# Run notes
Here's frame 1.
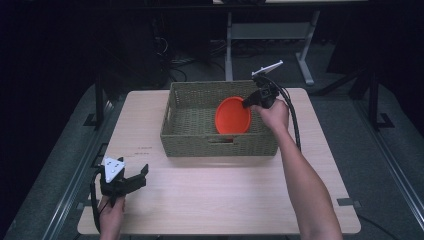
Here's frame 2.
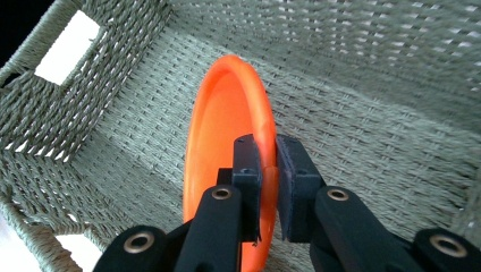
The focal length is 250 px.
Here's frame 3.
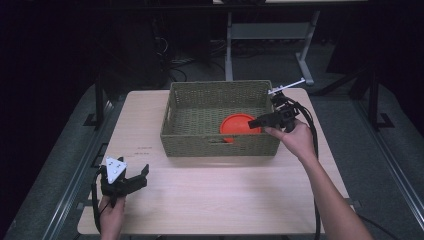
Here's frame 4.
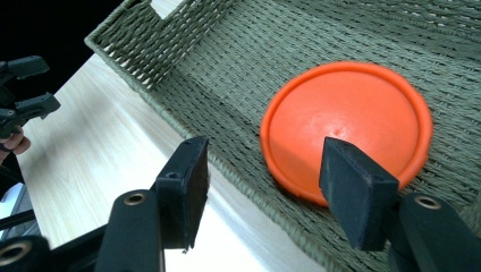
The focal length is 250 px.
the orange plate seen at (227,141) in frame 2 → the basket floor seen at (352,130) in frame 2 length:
11 cm
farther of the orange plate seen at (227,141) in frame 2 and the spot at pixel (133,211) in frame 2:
The spot at pixel (133,211) in frame 2
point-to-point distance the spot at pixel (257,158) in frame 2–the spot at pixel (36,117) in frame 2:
29 cm
